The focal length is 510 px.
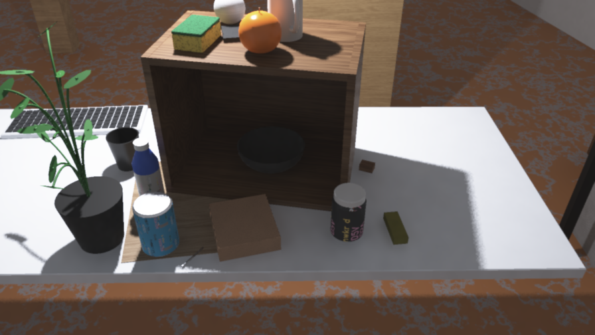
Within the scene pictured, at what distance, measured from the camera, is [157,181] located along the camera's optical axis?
1.074 metres

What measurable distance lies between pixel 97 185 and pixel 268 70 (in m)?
0.406

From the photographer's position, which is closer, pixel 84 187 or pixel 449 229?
pixel 84 187

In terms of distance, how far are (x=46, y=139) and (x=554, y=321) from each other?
1867 mm

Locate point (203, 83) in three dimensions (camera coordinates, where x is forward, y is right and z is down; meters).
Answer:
(1.273, -0.235, -0.210)

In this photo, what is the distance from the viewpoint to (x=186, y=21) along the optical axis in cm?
100.8

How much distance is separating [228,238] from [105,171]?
0.422 meters

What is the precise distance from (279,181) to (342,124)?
0.233m

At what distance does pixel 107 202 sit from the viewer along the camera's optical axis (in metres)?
0.957

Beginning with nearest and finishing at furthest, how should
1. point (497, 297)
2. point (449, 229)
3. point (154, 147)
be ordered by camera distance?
point (449, 229) → point (154, 147) → point (497, 297)

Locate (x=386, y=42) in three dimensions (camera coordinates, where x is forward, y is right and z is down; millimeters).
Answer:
(2351, 413, -576)

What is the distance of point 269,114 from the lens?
1.293m

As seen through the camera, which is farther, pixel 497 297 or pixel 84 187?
pixel 497 297

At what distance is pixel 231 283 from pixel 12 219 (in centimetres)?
112.1

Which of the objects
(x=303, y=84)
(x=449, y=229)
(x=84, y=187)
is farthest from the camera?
(x=303, y=84)

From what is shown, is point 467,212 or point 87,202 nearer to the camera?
point 87,202

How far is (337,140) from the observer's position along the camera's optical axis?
1.303 m

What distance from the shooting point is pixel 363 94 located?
250.7cm

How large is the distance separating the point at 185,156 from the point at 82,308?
3.683 ft

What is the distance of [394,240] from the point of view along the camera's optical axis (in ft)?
3.345

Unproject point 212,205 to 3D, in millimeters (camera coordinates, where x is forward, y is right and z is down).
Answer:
(1064, -179, 80)

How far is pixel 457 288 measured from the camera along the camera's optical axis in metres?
2.071

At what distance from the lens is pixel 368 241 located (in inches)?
40.72
